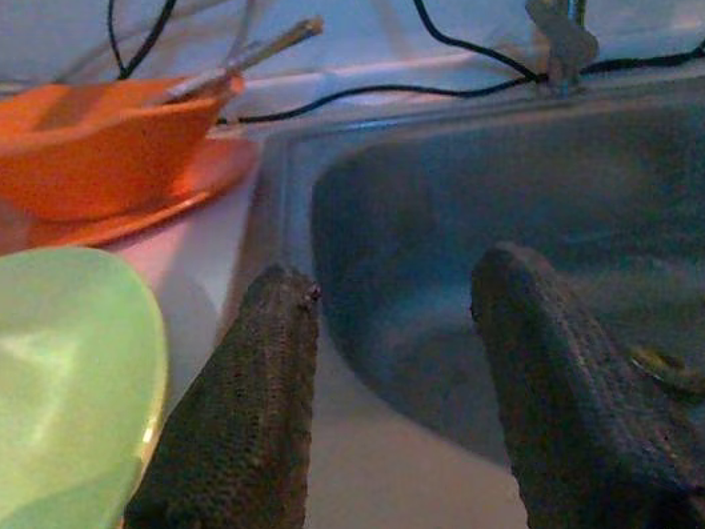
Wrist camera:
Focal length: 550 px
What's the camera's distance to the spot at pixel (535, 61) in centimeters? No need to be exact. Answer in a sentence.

It's about 49 cm away.

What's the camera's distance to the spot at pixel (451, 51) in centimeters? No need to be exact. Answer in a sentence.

It's about 50 cm away.

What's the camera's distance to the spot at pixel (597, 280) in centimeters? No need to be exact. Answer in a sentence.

It's about 50 cm away.

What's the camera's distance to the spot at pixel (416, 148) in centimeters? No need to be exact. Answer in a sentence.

It's about 44 cm away.

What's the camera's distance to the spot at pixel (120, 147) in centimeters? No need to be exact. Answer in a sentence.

It's about 29 cm away.

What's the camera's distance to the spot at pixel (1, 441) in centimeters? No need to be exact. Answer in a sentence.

It's about 17 cm away.

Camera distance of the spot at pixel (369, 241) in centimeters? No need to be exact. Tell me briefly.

44 cm, roughly.

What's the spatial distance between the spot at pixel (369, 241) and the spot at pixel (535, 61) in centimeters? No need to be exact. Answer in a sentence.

The distance is about 23 cm.

